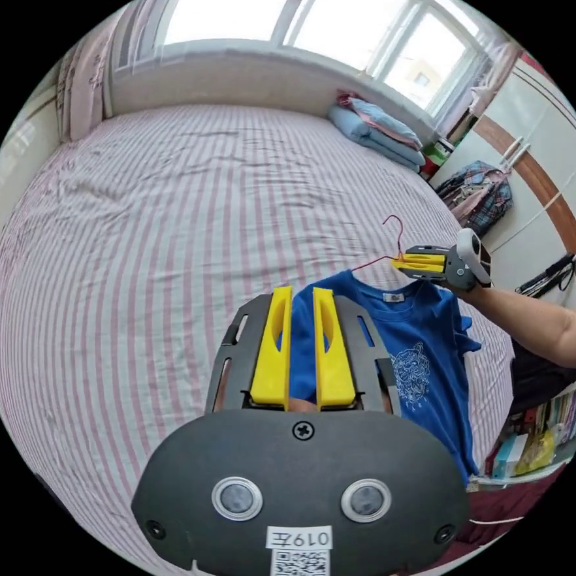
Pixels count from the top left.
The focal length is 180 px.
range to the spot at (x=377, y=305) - 383 mm
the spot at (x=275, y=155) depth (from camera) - 559 mm
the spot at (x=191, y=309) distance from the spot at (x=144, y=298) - 99 mm
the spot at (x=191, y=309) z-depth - 301 mm
